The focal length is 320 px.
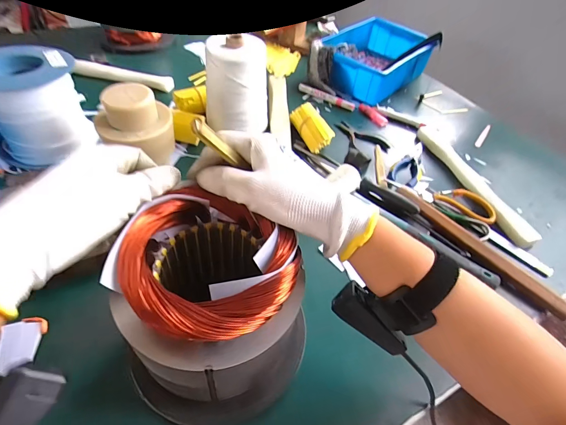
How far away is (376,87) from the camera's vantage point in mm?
723

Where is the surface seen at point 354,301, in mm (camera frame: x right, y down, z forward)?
(62, 78, 281)

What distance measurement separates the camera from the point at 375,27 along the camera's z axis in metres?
0.926

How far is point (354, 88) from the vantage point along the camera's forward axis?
2.509 ft

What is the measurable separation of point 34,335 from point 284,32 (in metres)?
0.904

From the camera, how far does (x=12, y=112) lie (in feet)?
1.637

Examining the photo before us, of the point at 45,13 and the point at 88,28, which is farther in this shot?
the point at 45,13

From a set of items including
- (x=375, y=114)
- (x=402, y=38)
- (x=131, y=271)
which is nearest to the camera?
(x=131, y=271)

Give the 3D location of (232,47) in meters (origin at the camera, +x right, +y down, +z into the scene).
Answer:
(-0.083, -0.270, 0.528)

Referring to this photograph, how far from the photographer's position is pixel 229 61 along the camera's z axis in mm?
525

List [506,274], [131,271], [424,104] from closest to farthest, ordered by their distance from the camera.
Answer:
[131,271], [506,274], [424,104]

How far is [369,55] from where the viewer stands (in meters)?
0.927

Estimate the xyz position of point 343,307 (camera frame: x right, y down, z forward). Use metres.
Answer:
(0.054, 0.085, 0.289)

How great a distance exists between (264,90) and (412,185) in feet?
1.050

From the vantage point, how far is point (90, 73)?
715 mm

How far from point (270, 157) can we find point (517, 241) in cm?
47.6

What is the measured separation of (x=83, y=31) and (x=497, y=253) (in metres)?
1.425

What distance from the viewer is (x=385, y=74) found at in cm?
70.8

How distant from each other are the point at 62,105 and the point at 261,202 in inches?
19.25

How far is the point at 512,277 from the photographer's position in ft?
1.522

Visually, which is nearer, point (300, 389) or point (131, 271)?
point (131, 271)

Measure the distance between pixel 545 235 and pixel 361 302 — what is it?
45.9 centimetres
